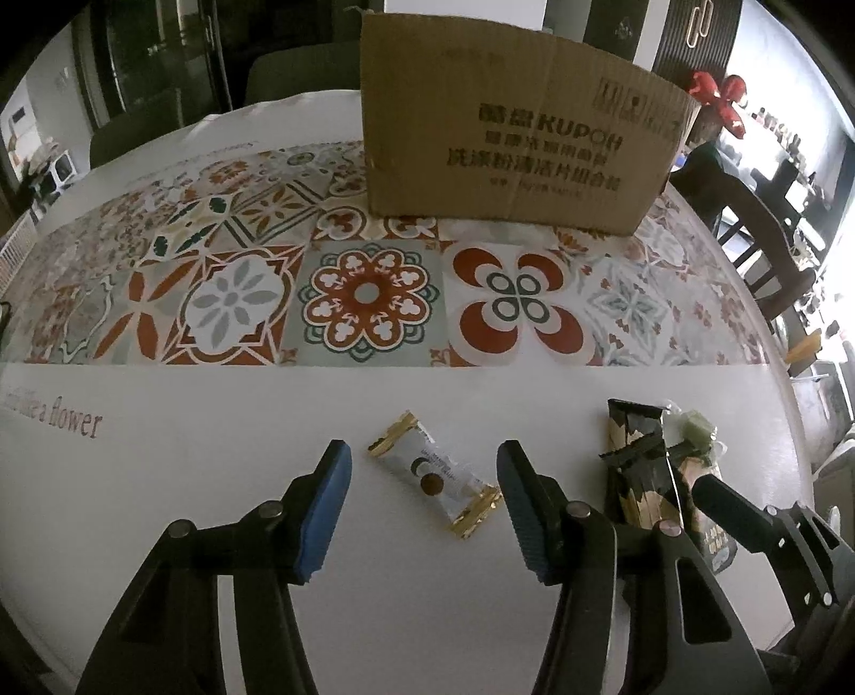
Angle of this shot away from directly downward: 32°
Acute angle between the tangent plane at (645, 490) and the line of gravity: 88°
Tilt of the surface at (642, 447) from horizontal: 30°
